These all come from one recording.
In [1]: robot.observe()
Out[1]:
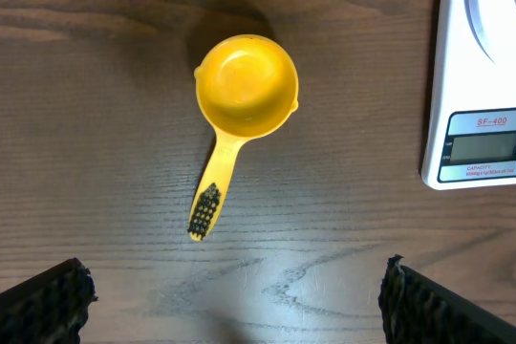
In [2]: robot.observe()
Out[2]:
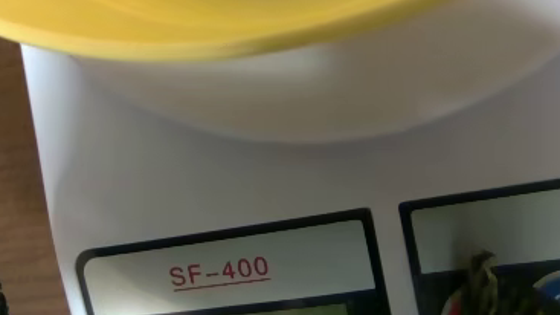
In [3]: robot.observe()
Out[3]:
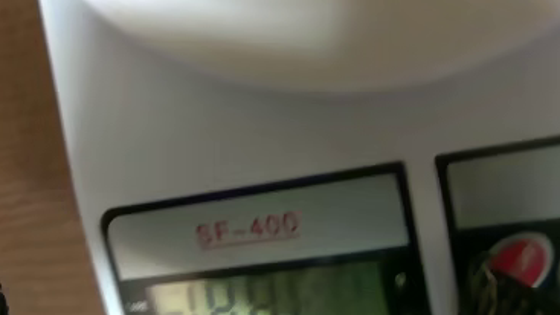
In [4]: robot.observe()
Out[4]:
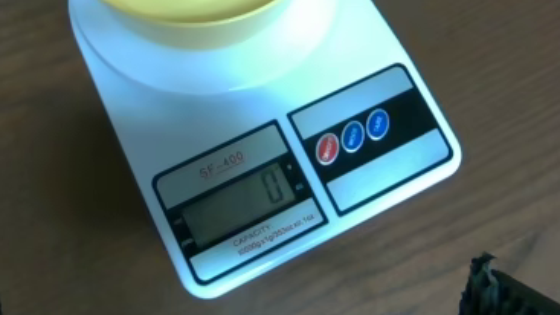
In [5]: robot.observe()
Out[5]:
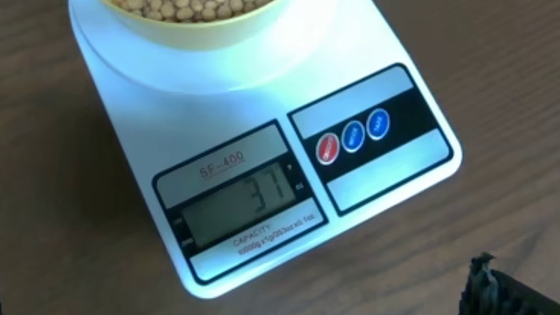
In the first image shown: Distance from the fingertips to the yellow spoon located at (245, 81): 0.16 meters.
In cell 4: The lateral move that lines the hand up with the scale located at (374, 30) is 0.08 meters right.
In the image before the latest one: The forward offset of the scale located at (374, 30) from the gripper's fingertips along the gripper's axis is 0.19 meters.
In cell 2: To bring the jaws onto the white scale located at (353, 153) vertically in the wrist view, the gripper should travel 0.02 meters up.
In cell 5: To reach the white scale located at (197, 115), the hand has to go left.
